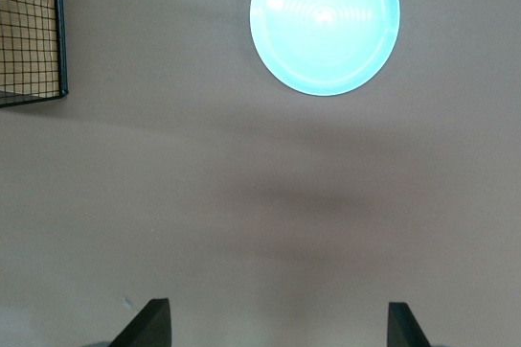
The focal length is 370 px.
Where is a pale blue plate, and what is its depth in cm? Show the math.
Location: (325, 16)
Edges: (250, 20), (399, 20)
Apparent size = 399 - 250 = 149 px
True size ~ 18.8 cm
Depth = focal length * true size / apparent size = 370 * 18.8 / 149 = 46.7 cm
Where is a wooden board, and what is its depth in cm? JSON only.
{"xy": [31, 36], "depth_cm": 45.8}
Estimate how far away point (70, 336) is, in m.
0.64
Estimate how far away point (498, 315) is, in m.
0.61
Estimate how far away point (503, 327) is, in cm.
61.9
